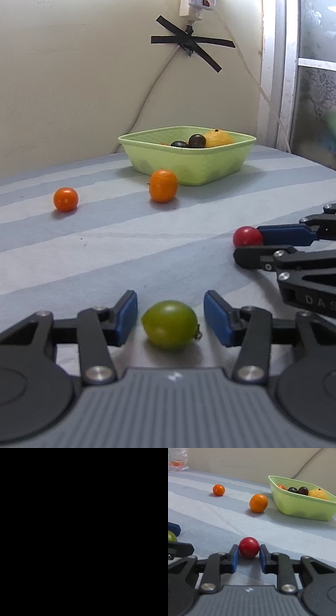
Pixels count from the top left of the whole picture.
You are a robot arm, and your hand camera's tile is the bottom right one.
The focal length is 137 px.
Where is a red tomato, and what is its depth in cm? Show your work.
Pixel: (248, 547)
Opposite edges: (241, 554), (256, 540)
Size in the image = √((256 - 241)² + (554 - 540)²) = 21 px
Actual size ≈ 2.3 cm
Distance = focal length × actual size / size in the image = 137 × 2.3 / 21 = 15.0 cm
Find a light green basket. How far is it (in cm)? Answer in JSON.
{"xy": [306, 509], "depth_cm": 25.6}
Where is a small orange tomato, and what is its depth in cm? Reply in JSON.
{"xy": [218, 490], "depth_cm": 30.9}
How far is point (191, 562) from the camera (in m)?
0.083
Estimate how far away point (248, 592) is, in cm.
5.2
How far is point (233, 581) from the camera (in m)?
0.131
